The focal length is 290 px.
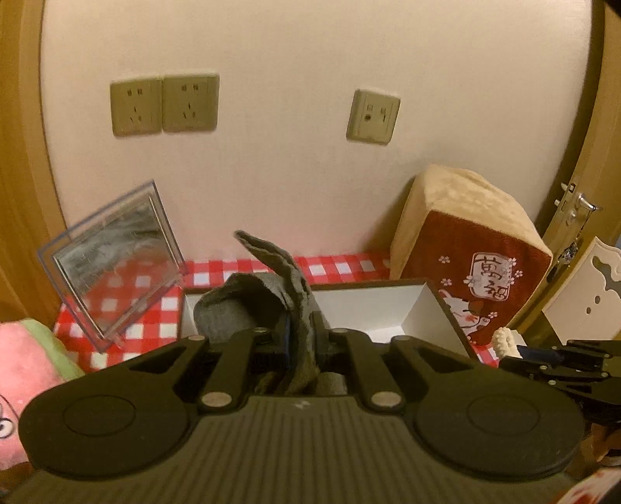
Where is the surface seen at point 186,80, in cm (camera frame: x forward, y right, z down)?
(34.5, -16.5, -23.9)

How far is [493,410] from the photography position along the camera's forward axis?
4.7 cm

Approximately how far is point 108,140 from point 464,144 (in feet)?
2.198

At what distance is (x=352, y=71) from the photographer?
15.43 inches

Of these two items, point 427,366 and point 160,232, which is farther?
point 160,232

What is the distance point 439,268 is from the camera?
38.8 centimetres

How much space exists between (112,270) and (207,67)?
32.3 cm

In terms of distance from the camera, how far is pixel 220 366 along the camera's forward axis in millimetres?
74

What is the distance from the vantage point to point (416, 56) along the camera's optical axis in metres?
0.388

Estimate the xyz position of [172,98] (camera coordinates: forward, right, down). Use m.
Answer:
(0.355, -0.188, -0.217)

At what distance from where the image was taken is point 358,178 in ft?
1.688

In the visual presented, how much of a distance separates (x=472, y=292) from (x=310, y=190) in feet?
1.070

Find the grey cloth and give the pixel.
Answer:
[268,299]

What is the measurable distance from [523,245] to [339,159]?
0.333 m

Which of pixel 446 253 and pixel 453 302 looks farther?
pixel 453 302

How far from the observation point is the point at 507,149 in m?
0.542

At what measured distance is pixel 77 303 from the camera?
0.296 m

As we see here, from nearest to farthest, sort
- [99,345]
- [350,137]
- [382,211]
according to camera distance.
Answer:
[99,345] → [350,137] → [382,211]
